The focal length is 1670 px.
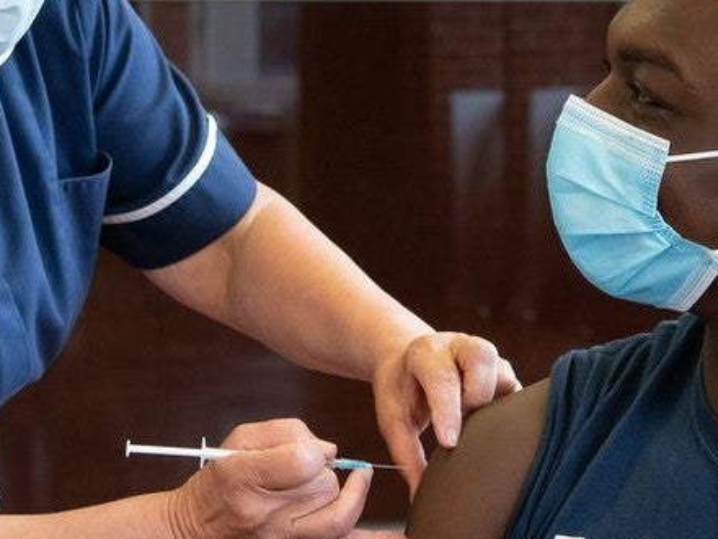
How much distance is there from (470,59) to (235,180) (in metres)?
1.71

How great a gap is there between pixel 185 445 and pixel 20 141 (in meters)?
2.00

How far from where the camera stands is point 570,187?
4.56 feet

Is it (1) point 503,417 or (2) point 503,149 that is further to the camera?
(2) point 503,149

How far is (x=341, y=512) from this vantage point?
1.40 metres

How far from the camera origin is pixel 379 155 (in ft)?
11.4

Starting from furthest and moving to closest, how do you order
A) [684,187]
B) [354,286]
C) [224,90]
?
[224,90] → [354,286] → [684,187]

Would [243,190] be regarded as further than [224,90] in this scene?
No

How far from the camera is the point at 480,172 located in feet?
11.6

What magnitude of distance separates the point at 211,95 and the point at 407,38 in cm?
42

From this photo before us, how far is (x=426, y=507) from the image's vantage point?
1469mm

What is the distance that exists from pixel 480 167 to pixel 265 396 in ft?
2.19

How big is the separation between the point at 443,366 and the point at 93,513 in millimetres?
332

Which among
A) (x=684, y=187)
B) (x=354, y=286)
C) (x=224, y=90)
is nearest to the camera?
(x=684, y=187)

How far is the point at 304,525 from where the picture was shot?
1.39m

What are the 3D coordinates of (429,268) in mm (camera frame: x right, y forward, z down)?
(151, 3543, -2)

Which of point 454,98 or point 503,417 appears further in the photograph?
point 454,98

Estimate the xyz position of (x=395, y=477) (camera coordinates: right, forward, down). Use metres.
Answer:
(0.08, 3.51, 0.43)

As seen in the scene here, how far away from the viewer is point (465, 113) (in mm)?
3511

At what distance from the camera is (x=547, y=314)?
11.7 feet

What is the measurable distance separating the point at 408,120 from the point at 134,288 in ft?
2.20

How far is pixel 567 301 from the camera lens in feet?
11.7

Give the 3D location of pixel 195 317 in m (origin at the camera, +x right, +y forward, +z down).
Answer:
(-0.34, 3.50, 0.10)
